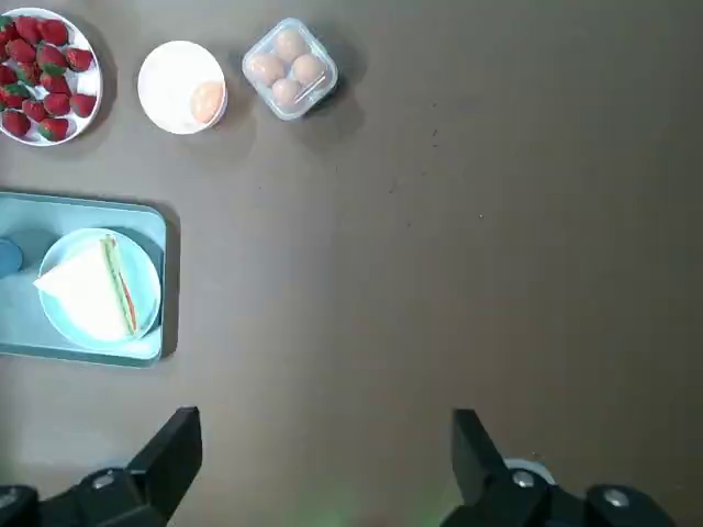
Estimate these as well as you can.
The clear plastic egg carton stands 2 inches high.
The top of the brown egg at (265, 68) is 2 inches above the tabletop.
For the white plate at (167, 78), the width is 5 inches.
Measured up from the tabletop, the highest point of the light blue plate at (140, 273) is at 1 inch.
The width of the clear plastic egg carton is 4 inches.
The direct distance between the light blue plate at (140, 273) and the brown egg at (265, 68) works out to 14 inches.
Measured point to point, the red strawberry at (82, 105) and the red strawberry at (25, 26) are 5 inches apart.
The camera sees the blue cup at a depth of 24 inches.
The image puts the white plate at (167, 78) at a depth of 23 inches.
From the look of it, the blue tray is 25 inches from the camera.
